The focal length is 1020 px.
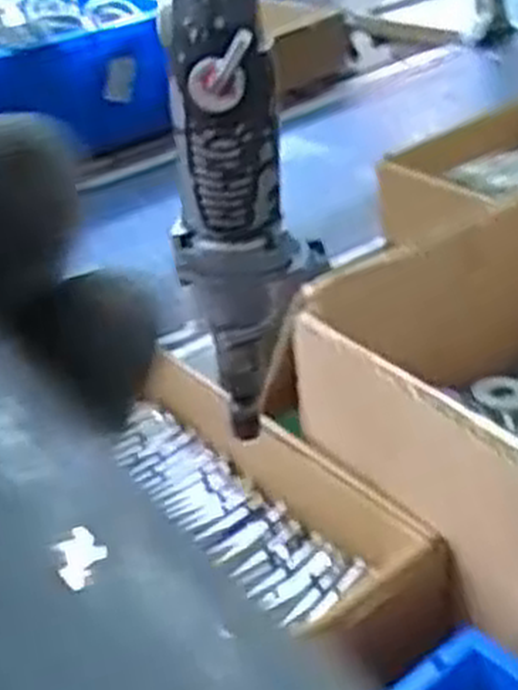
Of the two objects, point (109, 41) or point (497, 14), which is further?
point (497, 14)

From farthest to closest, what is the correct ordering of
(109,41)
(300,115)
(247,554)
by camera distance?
(300,115)
(109,41)
(247,554)

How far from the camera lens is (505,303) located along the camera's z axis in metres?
0.872

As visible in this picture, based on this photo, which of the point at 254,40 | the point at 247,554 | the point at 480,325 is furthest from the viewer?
the point at 480,325

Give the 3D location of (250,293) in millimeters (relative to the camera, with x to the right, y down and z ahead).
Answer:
(-3, -21, 400)

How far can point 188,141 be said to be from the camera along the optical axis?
0.362 meters

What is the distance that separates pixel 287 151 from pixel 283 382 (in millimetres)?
675

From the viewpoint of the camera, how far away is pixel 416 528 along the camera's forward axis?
23.53 inches

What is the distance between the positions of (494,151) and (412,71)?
0.551 metres

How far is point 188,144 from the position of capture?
363 mm

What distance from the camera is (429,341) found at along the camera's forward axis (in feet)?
2.904

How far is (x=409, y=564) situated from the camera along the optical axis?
0.582 metres

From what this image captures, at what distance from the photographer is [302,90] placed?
1.607m

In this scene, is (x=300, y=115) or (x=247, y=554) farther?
(x=300, y=115)

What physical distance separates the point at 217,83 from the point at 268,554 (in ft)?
1.320

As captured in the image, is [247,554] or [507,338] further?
[507,338]

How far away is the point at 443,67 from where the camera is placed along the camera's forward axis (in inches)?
66.04

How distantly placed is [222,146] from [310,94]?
1262mm

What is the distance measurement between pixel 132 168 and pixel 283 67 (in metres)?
0.330

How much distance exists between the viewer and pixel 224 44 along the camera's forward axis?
33.3 centimetres

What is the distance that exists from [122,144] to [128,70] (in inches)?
4.57

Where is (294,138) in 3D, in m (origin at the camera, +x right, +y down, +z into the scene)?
(0.048, -0.278, 1.357)

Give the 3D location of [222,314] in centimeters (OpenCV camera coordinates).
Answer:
(-1.5, -1.2, 40.7)
